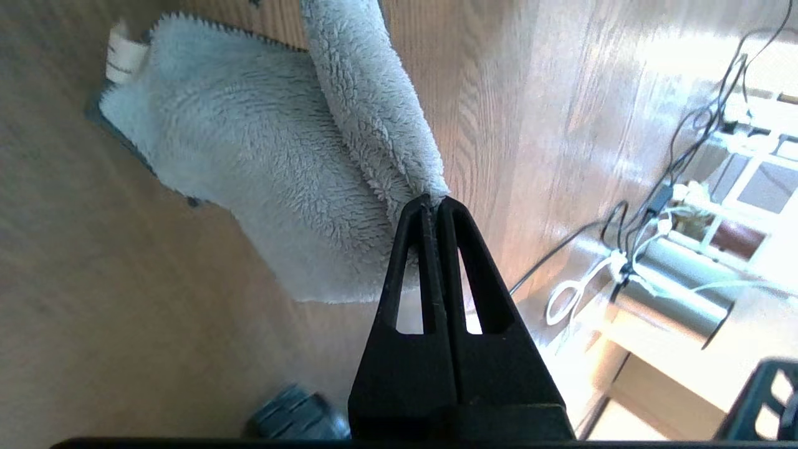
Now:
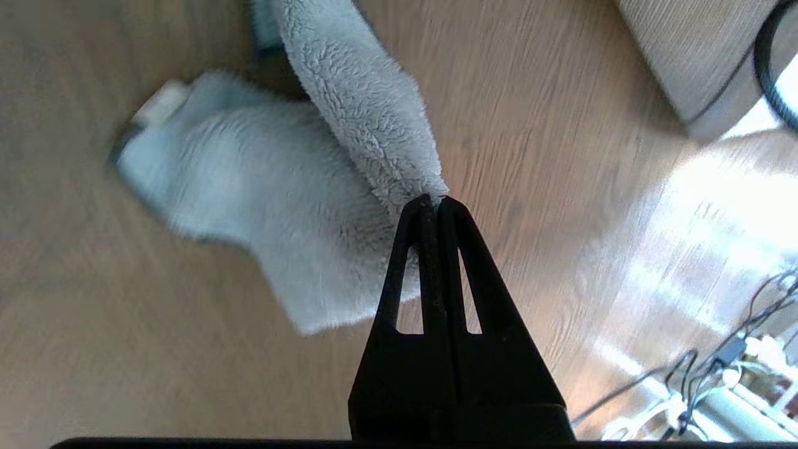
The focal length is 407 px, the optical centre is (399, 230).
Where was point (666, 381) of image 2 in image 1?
[601, 237]
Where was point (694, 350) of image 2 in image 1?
[624, 202]
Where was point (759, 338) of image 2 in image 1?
[686, 184]
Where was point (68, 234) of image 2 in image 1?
out of view
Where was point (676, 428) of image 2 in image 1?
[620, 281]
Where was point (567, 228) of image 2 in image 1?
[426, 51]
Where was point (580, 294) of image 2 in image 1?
[472, 139]
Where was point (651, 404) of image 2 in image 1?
[594, 262]
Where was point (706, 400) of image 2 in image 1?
[645, 252]
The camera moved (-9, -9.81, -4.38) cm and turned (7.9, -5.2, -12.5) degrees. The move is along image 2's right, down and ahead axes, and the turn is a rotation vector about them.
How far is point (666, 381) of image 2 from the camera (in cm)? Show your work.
Same point in image 1: (601, 237)
Lens distortion: small
Corrected for the turn = (601, 237) rotated by (-7.9, 5.2, 12.5) degrees = (641, 346)
Parallax in y = 346 − 381 = -35 px
Pixels from centre = 346 − 230 = 116 px
Depth = (focal length × move down − pixels from centre × move ahead) / parallax = (407 × (-9.81) − 116 × (-4.38)) / (-35) = (-3992.67 − (-508.08)) / (-35) = -3484.59 / (-35) = 99.6 cm
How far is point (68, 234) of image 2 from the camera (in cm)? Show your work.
Same point in image 1: out of view, so can't triangulate
Estimated depth ≈ 18.8 cm
